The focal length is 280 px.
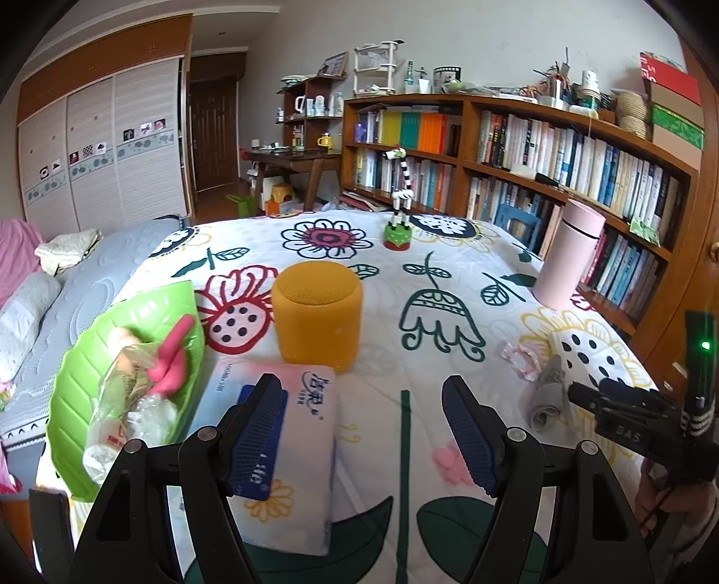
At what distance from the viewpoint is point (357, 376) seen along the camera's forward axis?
23.6 cm

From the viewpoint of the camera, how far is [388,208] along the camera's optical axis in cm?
128.8

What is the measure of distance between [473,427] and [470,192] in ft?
3.476

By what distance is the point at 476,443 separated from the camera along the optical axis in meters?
0.076

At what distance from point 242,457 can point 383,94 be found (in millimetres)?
1459

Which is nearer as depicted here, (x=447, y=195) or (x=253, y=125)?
(x=447, y=195)

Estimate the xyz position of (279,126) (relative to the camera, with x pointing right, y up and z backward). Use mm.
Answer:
(-883, 1943, -2464)

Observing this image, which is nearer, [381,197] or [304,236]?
[304,236]

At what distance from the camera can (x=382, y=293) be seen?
33.3 centimetres

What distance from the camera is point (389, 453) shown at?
18.0 centimetres

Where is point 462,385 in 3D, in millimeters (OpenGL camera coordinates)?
(41, -32, -102)

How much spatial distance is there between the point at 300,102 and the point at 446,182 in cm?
149.9

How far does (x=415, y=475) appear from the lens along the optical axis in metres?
0.166

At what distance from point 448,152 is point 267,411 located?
1174 millimetres

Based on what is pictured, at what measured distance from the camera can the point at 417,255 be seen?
1.393ft

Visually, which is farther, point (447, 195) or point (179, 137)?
point (179, 137)

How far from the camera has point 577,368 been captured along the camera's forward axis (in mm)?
247

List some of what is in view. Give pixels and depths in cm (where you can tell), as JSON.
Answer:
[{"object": "dark wooden door", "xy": [212, 134], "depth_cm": 369.8}, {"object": "long wooden bookcase", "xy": [541, 112], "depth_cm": 53.3}, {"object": "dark wooden desk", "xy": [292, 157], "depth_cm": 137.7}, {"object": "bed", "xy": [90, 278]}, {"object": "tissue pack", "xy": [286, 449], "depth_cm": 13.1}, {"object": "wardrobe", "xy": [103, 148]}]
